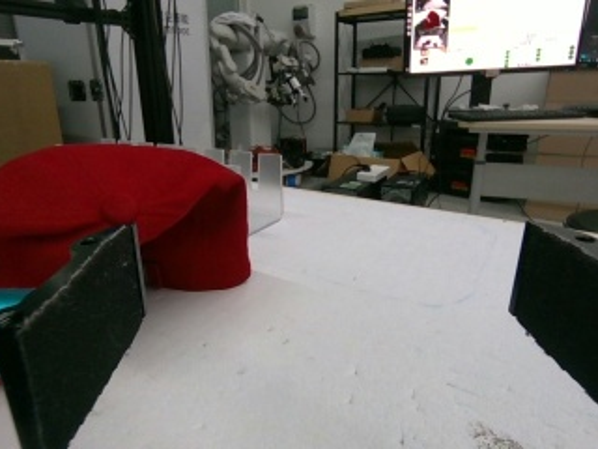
> How far back from the lens is the spot at [313, 68]?
It's about 3.44 m away.
> Kindly provide the distance between the spot at [415, 221] and the cap near [66, 225].
Roughly 0.32 m.
> Looking at this photo, is the spot at [105, 115] or the spot at [479, 92] farther from where the picture was taken?
the spot at [105, 115]
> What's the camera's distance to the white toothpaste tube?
I don't see any white toothpaste tube in this image.
> Report the depth value at the monitor.
Roughly 1.54 m from the viewpoint.
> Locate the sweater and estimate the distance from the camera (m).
I don't see any sweater in this image.
